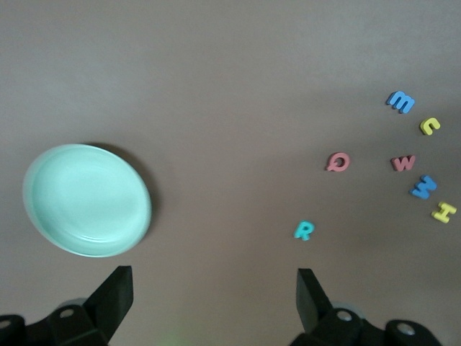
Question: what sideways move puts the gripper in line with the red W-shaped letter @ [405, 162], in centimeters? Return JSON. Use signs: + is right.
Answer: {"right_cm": 30.4}

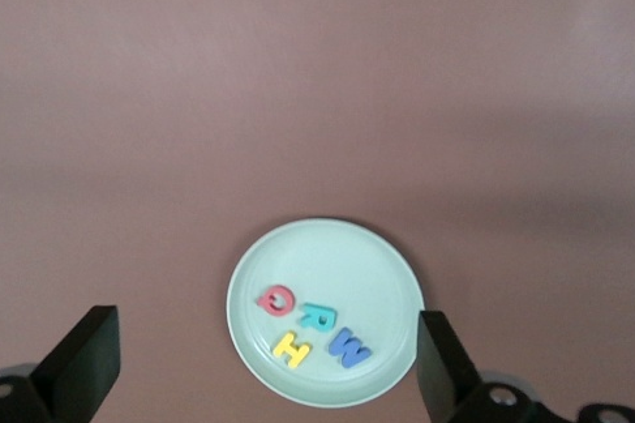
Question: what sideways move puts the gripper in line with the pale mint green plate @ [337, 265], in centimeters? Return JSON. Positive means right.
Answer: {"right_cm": 4.6}

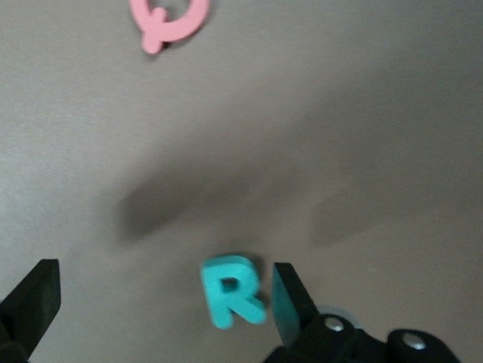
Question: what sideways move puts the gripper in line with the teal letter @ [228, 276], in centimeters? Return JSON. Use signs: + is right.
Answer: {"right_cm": 2.9}

